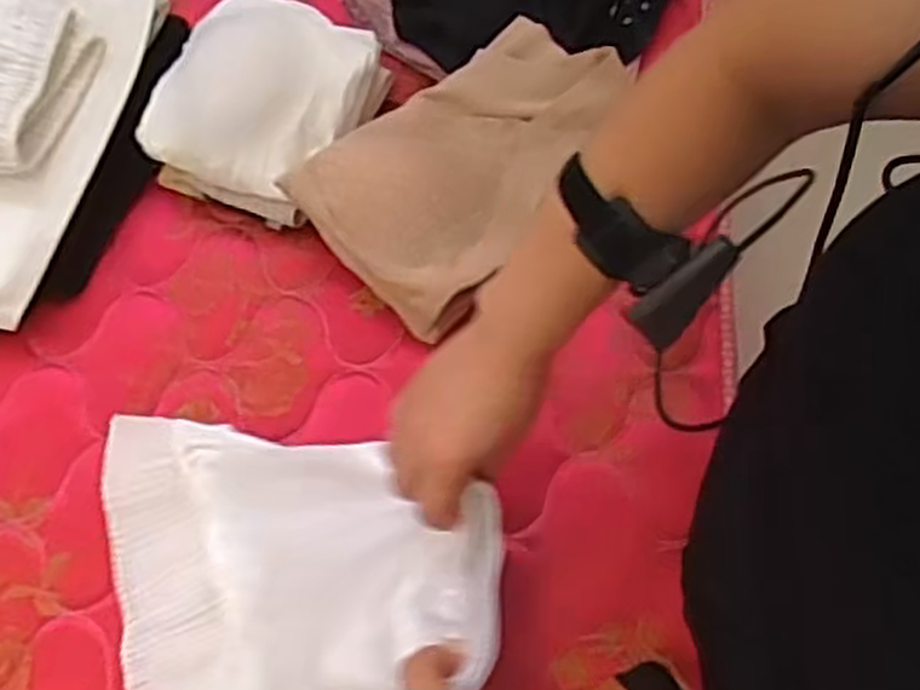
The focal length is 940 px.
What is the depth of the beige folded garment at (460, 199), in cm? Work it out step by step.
Opposite edges: (371, 291), (613, 49)
Actual size ≈ 28.4 cm
Size in the image = √((613 - 371)² + (291 - 49)²) = 342 px
Distance = focal length × actual size / size in the image = 940 × 28.4 / 342 = 78.1 cm
